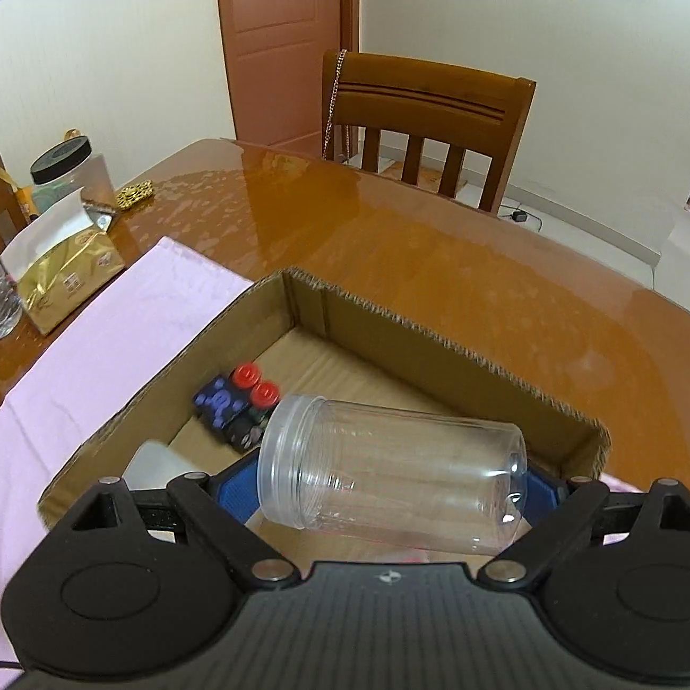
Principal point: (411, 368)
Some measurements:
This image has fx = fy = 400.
Question: Where is the plastic jar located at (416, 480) located with respect to the camera? Answer as x, y, z in millimetres, with axes x right, y down, z forward.
Answer: (8, 37, 122)

